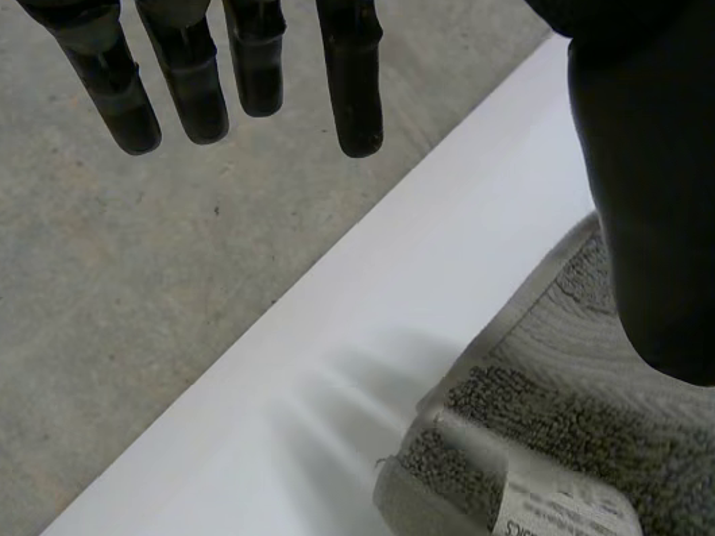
I wonder if pixel x=484, y=110 is further away from the camera than pixel x=145, y=255. Yes or no?
yes
Guess how far pixel x=163, y=308 is from the lens.
approx. 47 cm
is pixel x=448, y=189 closer than 80 cm to the camera
Yes or no?
yes
Tell which is farther away: pixel x=54, y=362 or pixel x=386, y=83.
pixel x=386, y=83
How far away does pixel x=285, y=139 sit from the point where this was shot?
approx. 51 cm
